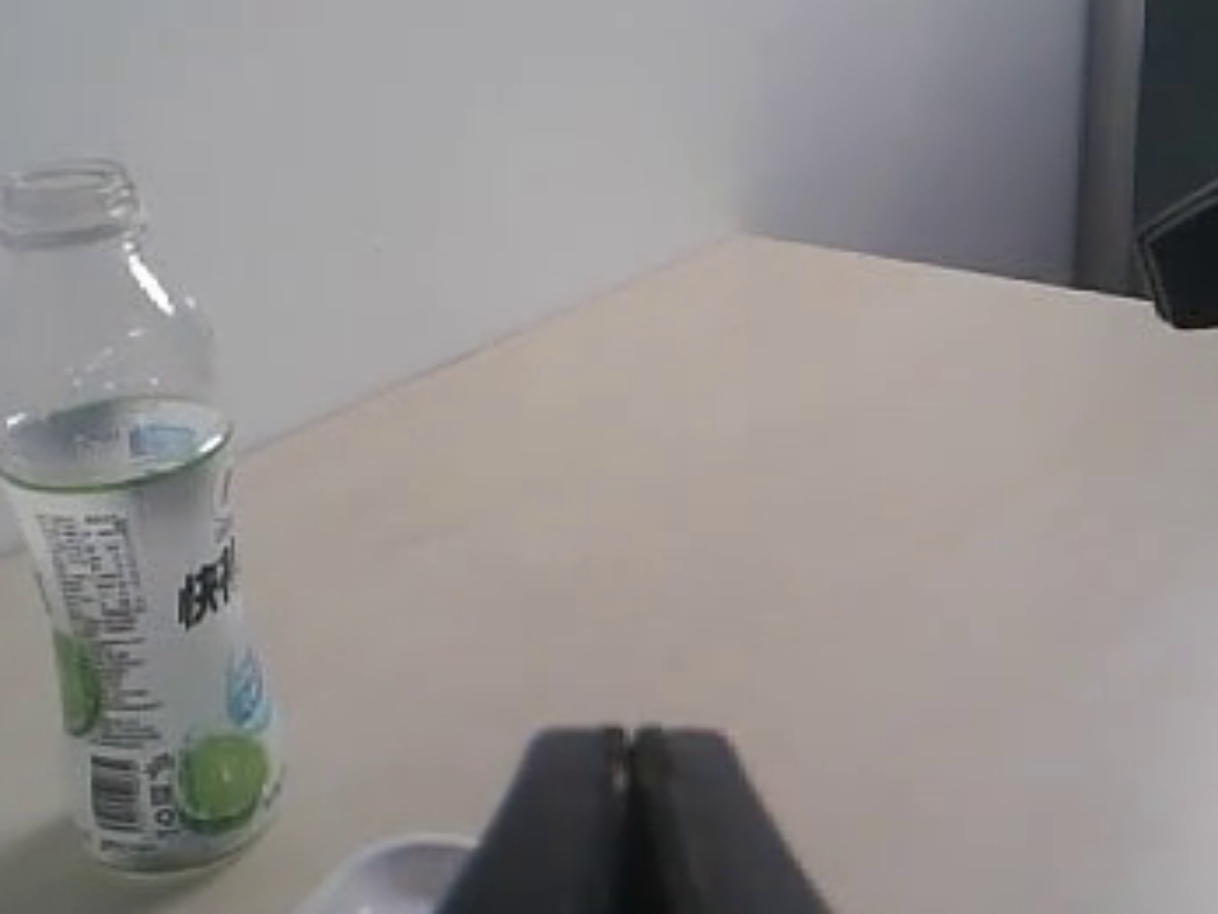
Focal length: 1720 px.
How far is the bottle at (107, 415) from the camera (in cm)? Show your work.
Real size ≈ 22.4 cm
Edge pixels: (58, 167), (198, 867)
Size in pixels = √((198 − 58)² + (867 − 167)²) = 714 px
Depth = focal length × real size ÷ size in pixels = 1720 × 22.4 ÷ 714 = 54.0 cm
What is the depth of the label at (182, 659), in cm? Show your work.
Real size ≈ 5.9 cm
Edge pixels: (59, 680), (252, 648)
Size in pixels = √((252 − 59)² + (680 − 648)²) = 196 px
Depth = focal length × real size ÷ size in pixels = 1720 × 5.9 ÷ 196 = 51.8 cm
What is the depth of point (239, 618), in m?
0.556
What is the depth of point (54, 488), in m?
0.493
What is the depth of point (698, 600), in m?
0.705
